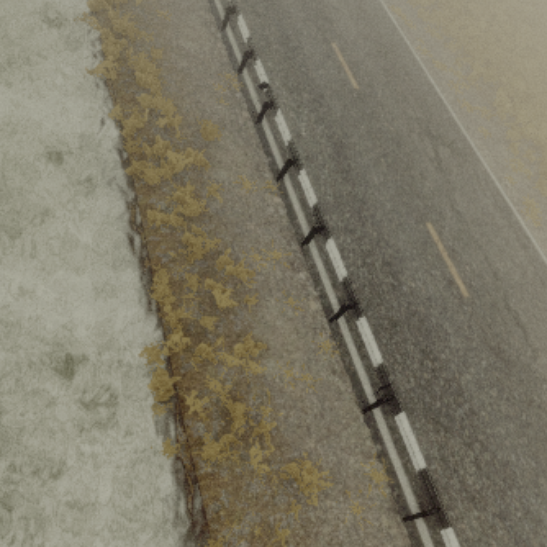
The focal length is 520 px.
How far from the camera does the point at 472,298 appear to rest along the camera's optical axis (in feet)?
43.2

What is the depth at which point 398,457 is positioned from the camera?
10.6m

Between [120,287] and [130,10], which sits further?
[130,10]

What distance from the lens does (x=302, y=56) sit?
52.9 feet

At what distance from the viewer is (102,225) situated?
11.7 m

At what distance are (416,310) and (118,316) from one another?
22.0ft

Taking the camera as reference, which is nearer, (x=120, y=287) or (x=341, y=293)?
(x=120, y=287)

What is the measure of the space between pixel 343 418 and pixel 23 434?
19.2 ft

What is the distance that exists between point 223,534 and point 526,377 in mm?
7732

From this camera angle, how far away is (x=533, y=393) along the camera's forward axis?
1228 centimetres

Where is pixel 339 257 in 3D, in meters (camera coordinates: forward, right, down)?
(11.57, 1.47, -0.40)

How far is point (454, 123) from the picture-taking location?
17105 millimetres

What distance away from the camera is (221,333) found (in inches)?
426

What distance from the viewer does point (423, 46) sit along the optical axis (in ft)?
63.9

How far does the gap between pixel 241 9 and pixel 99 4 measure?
4.53 m

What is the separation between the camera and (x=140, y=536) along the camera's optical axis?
916 centimetres

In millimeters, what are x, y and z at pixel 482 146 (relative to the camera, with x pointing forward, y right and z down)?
(17221, 7009, -4322)

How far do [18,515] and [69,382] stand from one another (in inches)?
86.7

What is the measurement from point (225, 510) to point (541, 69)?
2178 centimetres

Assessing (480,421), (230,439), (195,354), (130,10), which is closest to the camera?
(230,439)

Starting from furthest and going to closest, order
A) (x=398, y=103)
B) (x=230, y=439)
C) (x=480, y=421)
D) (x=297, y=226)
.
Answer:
(x=398, y=103)
(x=297, y=226)
(x=480, y=421)
(x=230, y=439)

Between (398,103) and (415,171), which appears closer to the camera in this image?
(415,171)

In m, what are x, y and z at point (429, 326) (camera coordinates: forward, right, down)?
(12.30, 3.63, 1.17)
